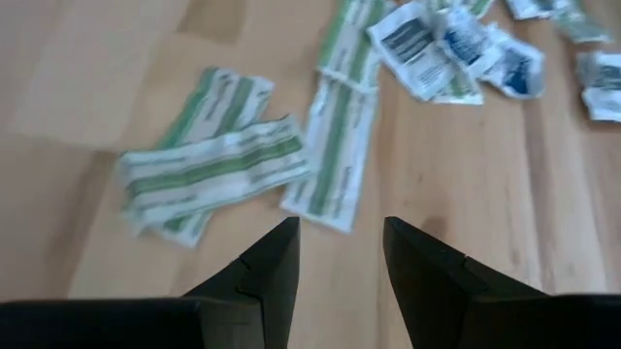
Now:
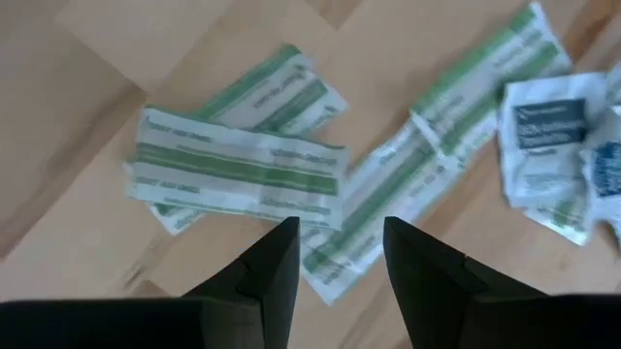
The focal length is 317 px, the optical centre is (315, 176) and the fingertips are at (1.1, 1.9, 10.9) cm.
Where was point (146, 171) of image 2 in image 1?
[146, 199]
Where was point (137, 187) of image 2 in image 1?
[145, 215]
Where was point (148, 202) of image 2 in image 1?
[160, 225]
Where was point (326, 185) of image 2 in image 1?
[292, 145]
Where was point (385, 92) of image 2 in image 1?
[295, 65]
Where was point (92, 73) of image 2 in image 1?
[58, 157]
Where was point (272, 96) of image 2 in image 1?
[215, 106]
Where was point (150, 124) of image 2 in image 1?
[132, 164]
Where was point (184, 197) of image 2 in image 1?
[188, 206]
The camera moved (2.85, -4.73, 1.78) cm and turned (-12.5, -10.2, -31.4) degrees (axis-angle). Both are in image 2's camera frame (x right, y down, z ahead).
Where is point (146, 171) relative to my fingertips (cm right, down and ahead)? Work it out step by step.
Same point in image 1: (146, 199)
Lens distortion: small
With the camera's turn undone = (146, 199) rotated by (12.5, 10.2, 31.4) degrees = (236, 60)
Parallax in y = 60 − 171 = -111 px
Pixels from centre = 60 − 176 = -116 px
Depth = (focal length × move down − pixels from centre × move ahead) / parallax = (317 × (-4.73) − (-116) × 1.78) / (-111) = (-1499.41 − (-206.48)) / (-111) = -1292.93 / (-111) = 11.6 cm
Right of the camera = (x − centre x) × depth / focal length = (146 − 315) × 11.6 / 317 = -6.2 cm
Down from the camera = (y − centre y) × depth / focal length = (171 − 176) × 11.6 / 317 = -0.2 cm
Offset = (right, down, depth) − fingertips = (-6.2, -0.2, 11.6) − (1.1, 1.9, 10.9) = (-7.3, -2.1, 0.7) cm
Is that point where the fingertips would close? no
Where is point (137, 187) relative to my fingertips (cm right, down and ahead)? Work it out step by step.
Same point in image 1: (145, 215)
Lens distortion: small
With the camera's turn undone = (145, 215) rotated by (12.5, 10.2, 31.4) degrees = (229, 73)
Parallax in y = 73 − 187 = -114 px
Pixels from centre = 73 − 176 = -103 px
Depth = (focal length × move down − pixels from centre × move ahead) / parallax = (317 × (-4.73) − (-103) × 1.78) / (-114) = (-1499.41 − (-183.34)) / (-114) = -1316.07 / (-114) = 11.5 cm
Right of the camera = (x − centre x) × depth / focal length = (137 − 315) × 11.5 / 317 = -6.5 cm
Down from the camera = (y − centre y) × depth / focal length = (187 − 176) × 11.5 / 317 = 0.4 cm
Offset = (right, down, depth) − fingertips = (-6.5, 0.4, 11.5) − (1.1, 1.9, 10.9) = (-7.6, -1.5, 0.6) cm
Is that point where the fingertips would close? no
